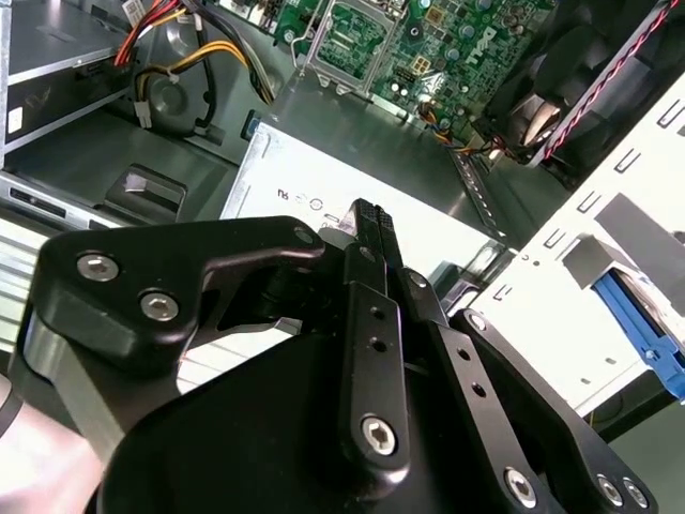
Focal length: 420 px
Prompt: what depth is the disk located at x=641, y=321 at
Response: Close to 32.0 cm.

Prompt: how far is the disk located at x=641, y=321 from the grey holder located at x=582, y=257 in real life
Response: Around 8.5 cm.

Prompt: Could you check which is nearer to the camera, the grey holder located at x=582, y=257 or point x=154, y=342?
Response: The closer one is point x=154, y=342.

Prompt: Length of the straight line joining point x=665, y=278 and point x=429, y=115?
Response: roughly 20.0 cm

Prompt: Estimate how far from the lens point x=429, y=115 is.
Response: Around 32.1 cm.

